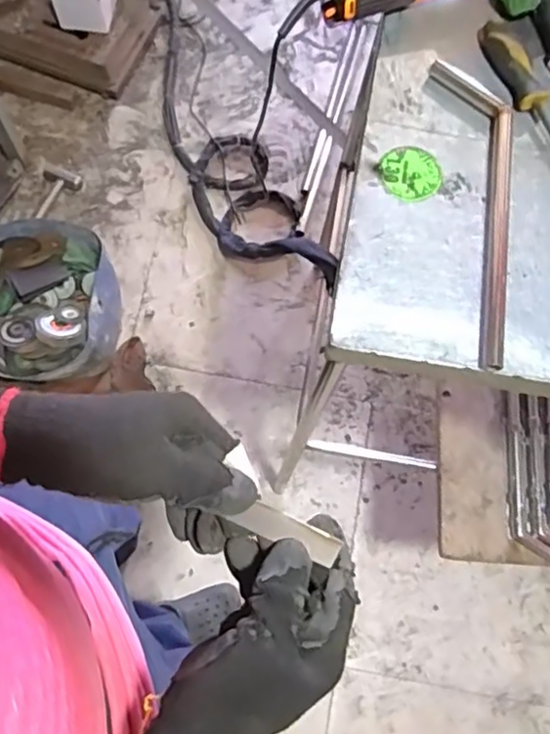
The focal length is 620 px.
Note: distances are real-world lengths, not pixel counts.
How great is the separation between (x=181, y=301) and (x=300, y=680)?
4.321ft

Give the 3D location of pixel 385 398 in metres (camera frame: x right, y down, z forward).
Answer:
(0.274, 0.080, 1.542)

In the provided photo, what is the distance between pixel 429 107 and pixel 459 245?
0.177 metres

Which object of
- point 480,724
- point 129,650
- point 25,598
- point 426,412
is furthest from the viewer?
point 426,412

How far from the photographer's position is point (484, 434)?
101.2cm

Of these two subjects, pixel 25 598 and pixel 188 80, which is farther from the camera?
pixel 188 80

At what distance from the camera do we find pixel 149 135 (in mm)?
1762

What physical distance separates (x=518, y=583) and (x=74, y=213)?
1.443 metres

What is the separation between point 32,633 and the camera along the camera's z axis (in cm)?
33.1

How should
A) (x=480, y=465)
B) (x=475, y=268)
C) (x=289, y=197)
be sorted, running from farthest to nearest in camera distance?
(x=289, y=197) → (x=480, y=465) → (x=475, y=268)

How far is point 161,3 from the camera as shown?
189.4 centimetres

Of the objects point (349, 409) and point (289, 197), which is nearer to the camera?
point (349, 409)

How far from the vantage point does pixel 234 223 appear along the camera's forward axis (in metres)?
1.656

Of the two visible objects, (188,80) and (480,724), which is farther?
(188,80)

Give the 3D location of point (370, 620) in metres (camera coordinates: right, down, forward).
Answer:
(0.216, 0.571, 1.361)

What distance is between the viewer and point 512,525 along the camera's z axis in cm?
96.6

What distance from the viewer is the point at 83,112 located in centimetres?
180.4

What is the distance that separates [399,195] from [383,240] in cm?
5.9

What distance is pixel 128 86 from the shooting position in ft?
5.988

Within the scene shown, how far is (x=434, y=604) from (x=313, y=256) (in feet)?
2.675

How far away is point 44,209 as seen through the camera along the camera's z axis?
1.683m

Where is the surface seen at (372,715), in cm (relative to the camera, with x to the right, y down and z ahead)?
(21.3, 75.9, 130.0)

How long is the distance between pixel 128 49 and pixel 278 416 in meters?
1.133
